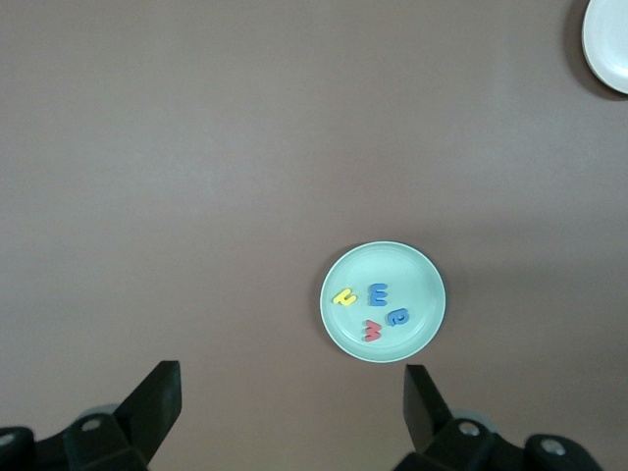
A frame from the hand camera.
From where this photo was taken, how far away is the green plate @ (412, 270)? approx. 61.9 cm
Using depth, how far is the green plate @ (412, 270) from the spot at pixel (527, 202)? approx. 21.5 cm
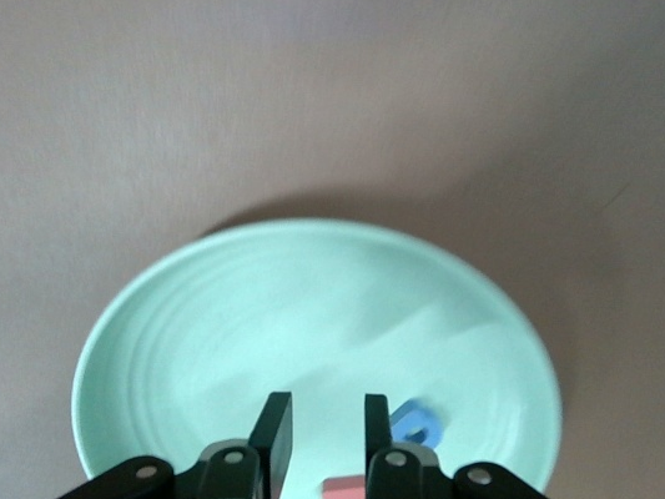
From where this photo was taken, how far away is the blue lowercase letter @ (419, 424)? approx. 21.2 cm
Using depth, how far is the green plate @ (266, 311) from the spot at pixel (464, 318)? approx. 8.2 cm
